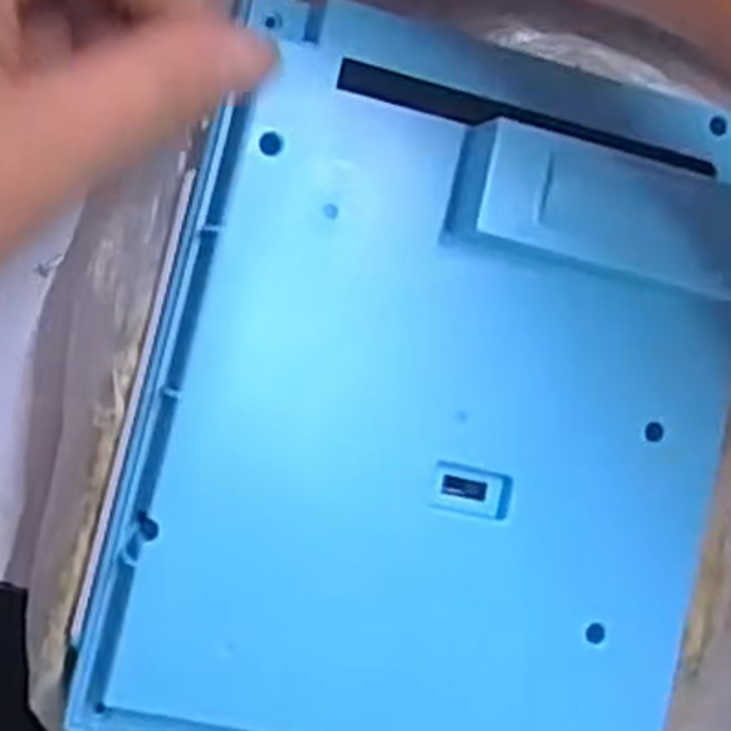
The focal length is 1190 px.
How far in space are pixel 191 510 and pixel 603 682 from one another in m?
0.097

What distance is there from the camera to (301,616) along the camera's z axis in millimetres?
250

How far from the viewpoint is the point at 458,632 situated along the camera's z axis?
0.260 meters

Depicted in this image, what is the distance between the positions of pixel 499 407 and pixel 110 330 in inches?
3.33

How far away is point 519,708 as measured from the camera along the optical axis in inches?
10.44

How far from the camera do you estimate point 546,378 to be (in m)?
0.258

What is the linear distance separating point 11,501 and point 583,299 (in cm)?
14.4

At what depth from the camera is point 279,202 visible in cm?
24.3

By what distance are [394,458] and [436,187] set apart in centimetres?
5.7

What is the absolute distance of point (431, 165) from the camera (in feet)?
0.817

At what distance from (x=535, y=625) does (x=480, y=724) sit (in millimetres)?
24

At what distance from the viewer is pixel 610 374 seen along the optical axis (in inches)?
10.30

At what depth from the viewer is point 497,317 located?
254 mm

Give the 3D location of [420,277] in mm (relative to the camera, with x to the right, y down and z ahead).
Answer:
(11, -19, 251)

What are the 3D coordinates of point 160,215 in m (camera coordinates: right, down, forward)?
(-0.045, -0.033, 0.259)

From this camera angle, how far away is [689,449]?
0.895 ft

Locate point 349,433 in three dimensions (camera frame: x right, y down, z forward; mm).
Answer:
(-4, 14, 250)
